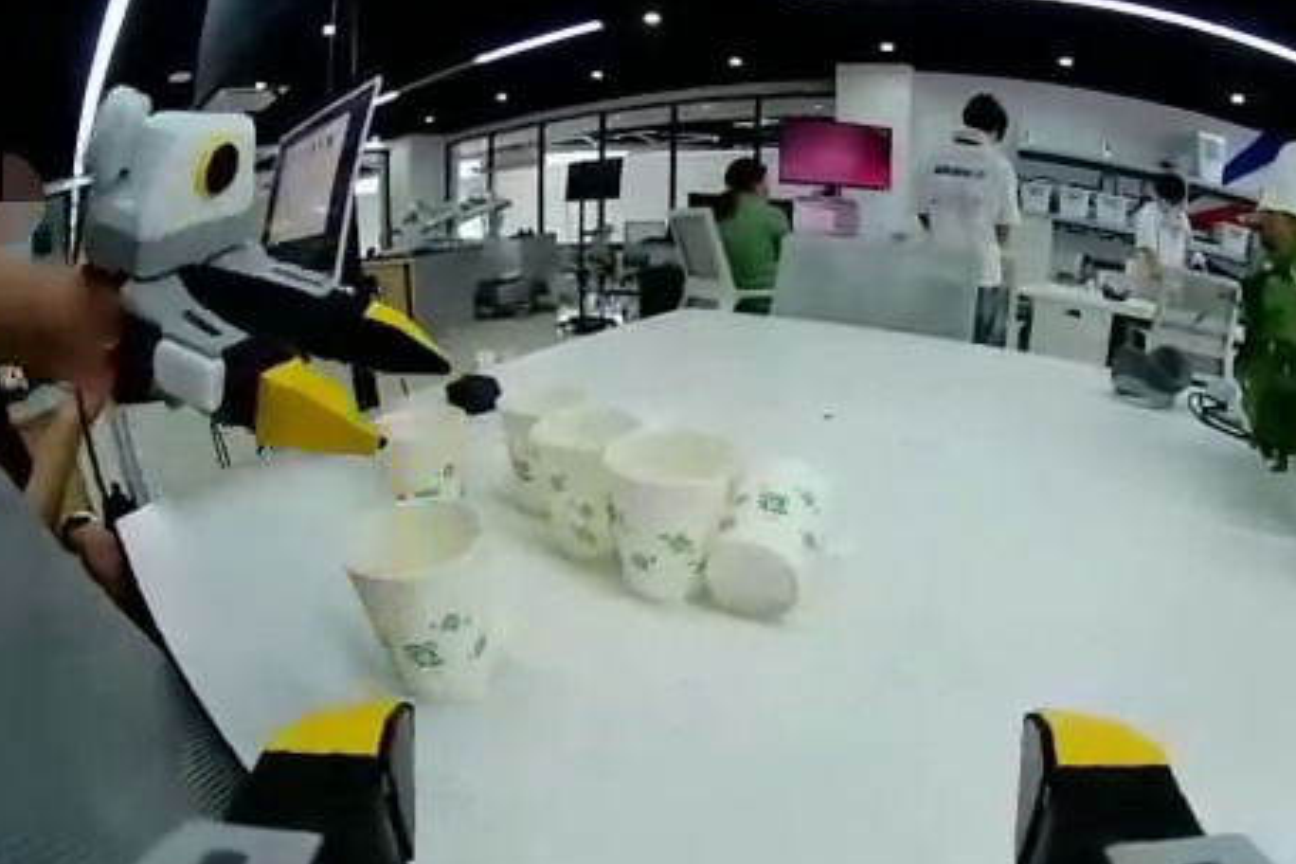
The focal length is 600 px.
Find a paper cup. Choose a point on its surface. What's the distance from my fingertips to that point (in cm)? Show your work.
Where the fingertips would meet: at (760, 672), depth ≈ 12.8 cm
Paper cup: at (569, 441), depth ≈ 38.9 cm
Ahead = object depth - fingertip depth = 38.9 - 12.8 = 26.1 cm
Right of the fingertips ≈ -10.4 cm
Down from the fingertips ≈ -4.6 cm
Distance = sqrt(ahead^2 + right^2 + down^2) = sqrt(26.1^2 + (-10.4)^2 + (-4.6)^2) = 28.5 cm
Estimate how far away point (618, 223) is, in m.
5.361
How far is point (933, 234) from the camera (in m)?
2.251
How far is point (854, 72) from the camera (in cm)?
435.4
